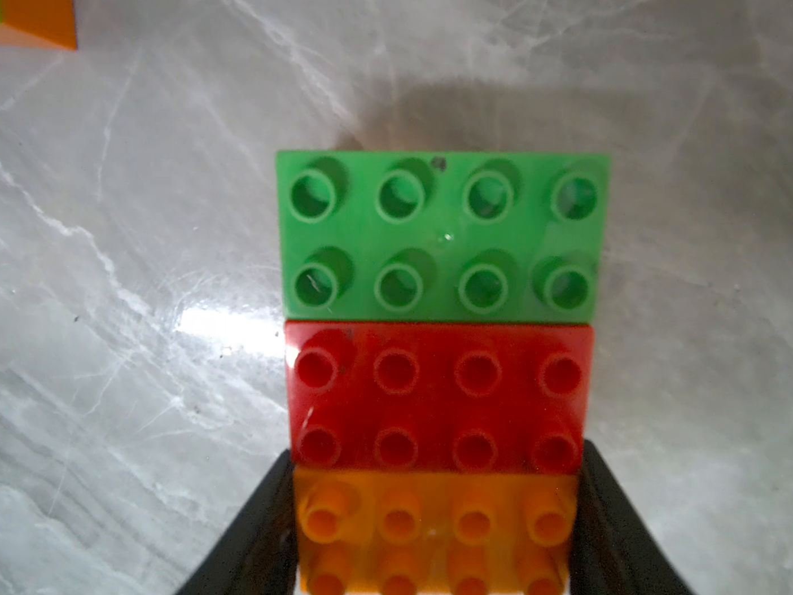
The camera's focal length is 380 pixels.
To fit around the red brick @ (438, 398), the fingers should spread 0.03 m.
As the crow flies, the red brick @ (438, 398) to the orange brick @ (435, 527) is 0.03 m.
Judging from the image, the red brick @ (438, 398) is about 0.06 m long.
